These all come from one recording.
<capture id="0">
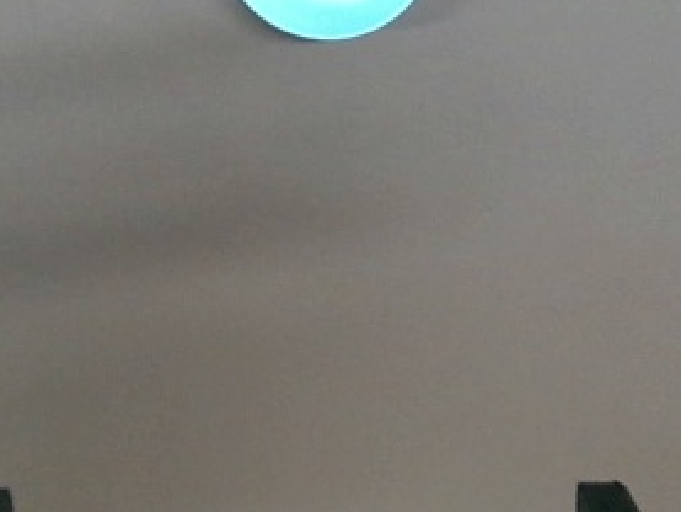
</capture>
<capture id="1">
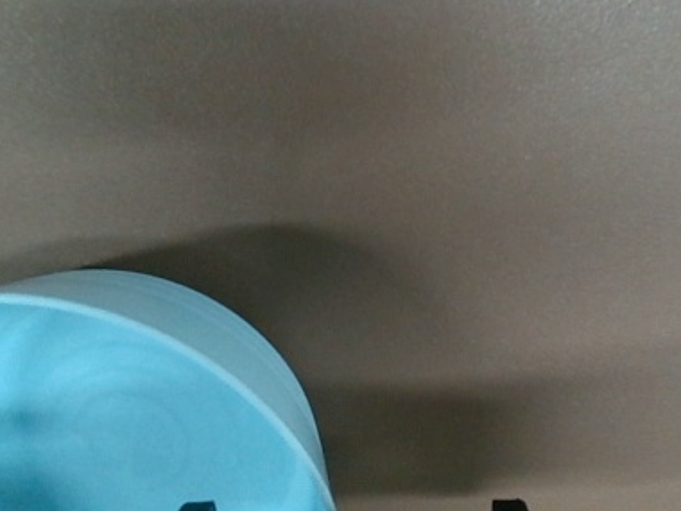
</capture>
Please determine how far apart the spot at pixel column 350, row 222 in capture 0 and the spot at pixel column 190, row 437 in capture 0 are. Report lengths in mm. 188mm
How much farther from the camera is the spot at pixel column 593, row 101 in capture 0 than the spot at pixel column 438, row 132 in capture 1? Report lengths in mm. 413mm
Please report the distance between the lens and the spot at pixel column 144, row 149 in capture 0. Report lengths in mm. 585mm
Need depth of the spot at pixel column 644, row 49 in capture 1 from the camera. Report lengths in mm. 142mm
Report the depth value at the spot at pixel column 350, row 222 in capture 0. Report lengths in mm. 599mm
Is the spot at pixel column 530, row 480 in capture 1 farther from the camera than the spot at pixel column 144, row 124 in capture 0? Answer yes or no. no
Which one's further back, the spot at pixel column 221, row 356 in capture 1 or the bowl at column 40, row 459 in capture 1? the bowl at column 40, row 459 in capture 1
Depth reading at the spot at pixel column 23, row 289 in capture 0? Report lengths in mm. 622mm
